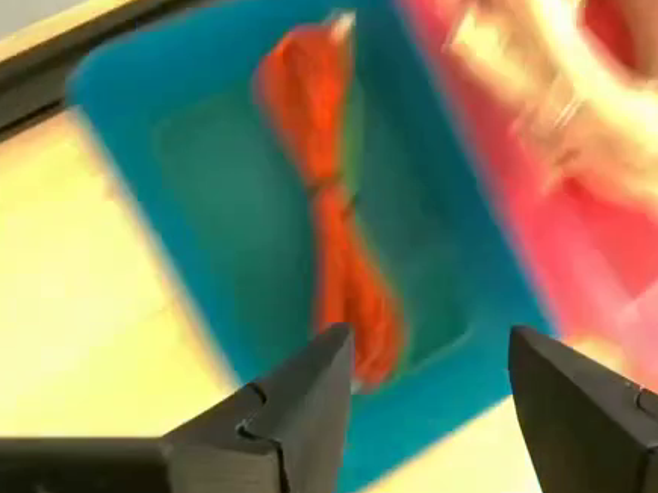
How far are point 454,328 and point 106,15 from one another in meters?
0.221

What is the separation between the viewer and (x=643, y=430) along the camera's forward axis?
0.057m

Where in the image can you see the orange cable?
(336, 271)

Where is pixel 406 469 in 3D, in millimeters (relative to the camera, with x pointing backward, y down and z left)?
(-256, 120, -42)

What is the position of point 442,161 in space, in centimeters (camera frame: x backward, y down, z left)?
(-21.8, -3.9, -5.2)

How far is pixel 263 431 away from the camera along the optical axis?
61 millimetres

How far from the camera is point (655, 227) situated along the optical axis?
27.5 centimetres

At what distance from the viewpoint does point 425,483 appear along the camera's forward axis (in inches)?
10.10

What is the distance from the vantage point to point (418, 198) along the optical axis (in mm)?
248

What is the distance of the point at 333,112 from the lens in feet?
0.766

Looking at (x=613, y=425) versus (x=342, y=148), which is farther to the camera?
(x=342, y=148)

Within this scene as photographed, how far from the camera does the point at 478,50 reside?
186 mm

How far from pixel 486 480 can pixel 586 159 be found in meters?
0.180

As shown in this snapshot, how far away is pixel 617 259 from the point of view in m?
0.271

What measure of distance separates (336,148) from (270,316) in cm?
8.8

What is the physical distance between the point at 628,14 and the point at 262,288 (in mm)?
251

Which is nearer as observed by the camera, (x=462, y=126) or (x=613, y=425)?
(x=613, y=425)

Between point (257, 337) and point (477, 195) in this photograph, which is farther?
point (257, 337)
